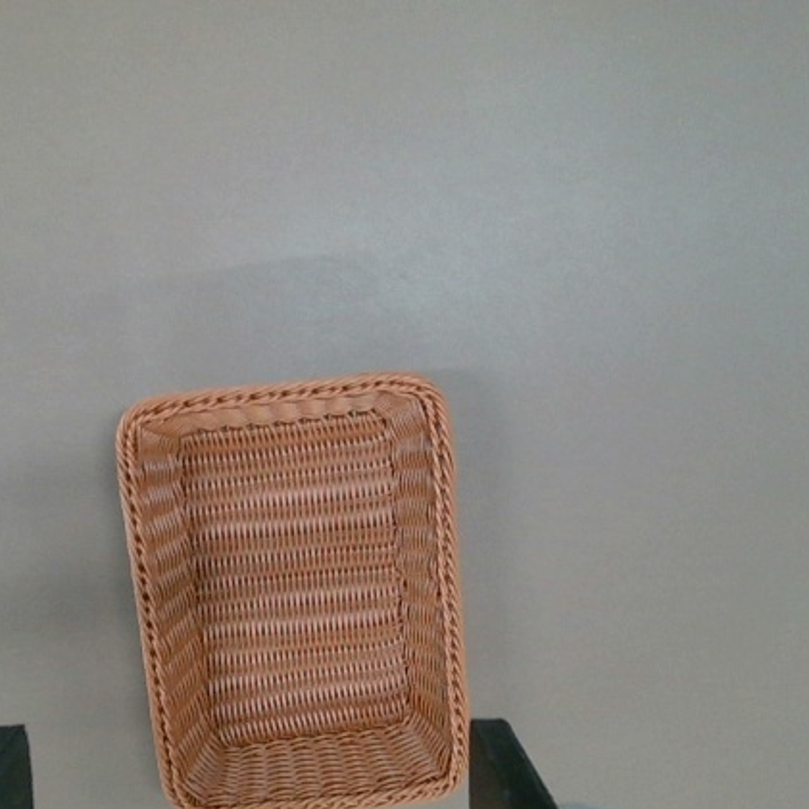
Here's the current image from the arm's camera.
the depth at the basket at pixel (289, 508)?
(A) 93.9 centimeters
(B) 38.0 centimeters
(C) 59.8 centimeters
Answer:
(C)
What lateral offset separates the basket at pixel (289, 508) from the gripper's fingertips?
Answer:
0.6 centimeters to the right
